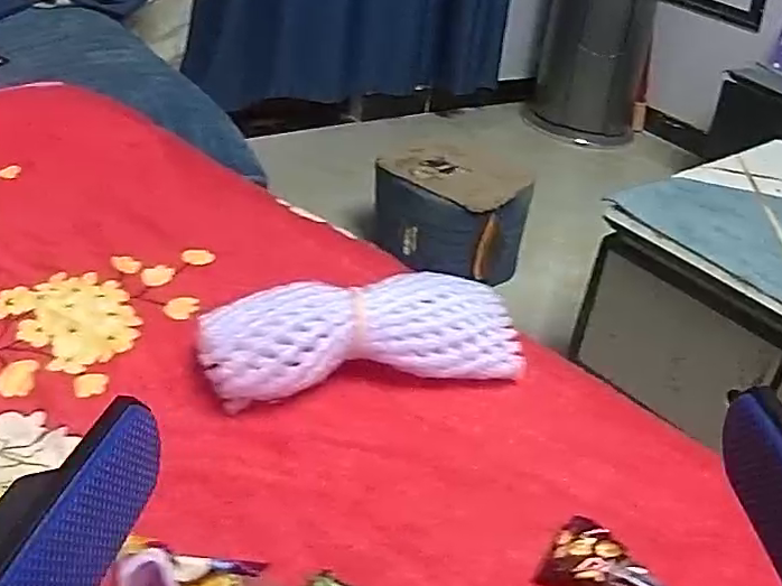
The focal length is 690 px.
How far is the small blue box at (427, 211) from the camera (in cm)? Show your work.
Actual size ≈ 32.3 cm
Endpoints: (374, 200), (524, 233)
Size in pixels = √((524 - 374)² + (233 - 200)²) = 154 px
Distance from the camera = focal length · actual size / size in pixels = 690 · 32.3 / 154 = 144.7 cm
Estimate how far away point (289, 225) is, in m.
0.43
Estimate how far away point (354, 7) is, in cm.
200.4
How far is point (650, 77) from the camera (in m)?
2.57
